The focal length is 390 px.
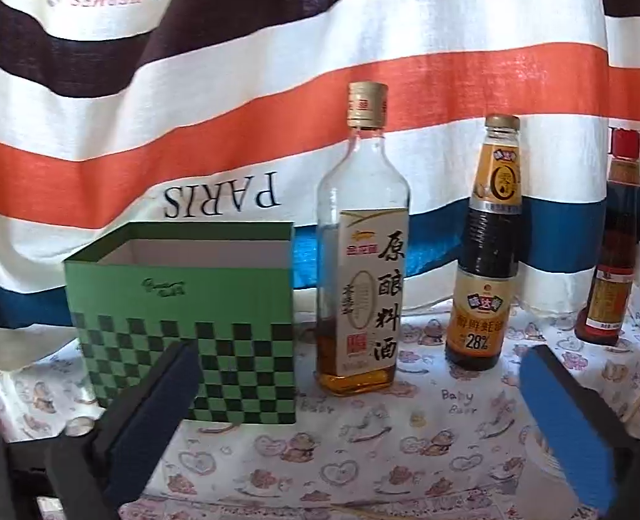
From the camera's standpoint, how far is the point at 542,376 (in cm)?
8.7

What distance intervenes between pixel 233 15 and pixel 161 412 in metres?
0.292

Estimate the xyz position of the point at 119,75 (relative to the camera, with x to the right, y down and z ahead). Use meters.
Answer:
(-0.197, -0.171, 0.301)

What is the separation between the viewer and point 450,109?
30.9cm

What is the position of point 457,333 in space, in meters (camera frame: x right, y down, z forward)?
(0.132, 0.074, 0.354)

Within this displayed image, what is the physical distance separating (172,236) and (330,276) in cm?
17.0

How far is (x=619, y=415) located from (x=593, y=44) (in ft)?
1.418

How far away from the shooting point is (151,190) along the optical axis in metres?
0.341

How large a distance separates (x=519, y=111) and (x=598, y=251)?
0.158 m

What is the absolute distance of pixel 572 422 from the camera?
0.069 m

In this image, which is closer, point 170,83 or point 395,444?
point 170,83

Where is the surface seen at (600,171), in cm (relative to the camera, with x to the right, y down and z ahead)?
(24.8, -7.6, 26.8)

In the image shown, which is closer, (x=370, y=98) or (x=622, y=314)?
(x=370, y=98)

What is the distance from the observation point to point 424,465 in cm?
33.7

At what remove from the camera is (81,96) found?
30.5cm

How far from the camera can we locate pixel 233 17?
26.0 centimetres

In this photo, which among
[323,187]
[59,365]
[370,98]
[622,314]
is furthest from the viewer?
[622,314]

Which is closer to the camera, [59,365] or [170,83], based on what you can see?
[170,83]

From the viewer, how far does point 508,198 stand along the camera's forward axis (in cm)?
30.3

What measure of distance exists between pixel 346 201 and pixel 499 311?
0.181m

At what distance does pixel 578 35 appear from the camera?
0.745ft

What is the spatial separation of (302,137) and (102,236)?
0.201 metres

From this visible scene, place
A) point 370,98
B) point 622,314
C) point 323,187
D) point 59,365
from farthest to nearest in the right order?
1. point 622,314
2. point 59,365
3. point 323,187
4. point 370,98
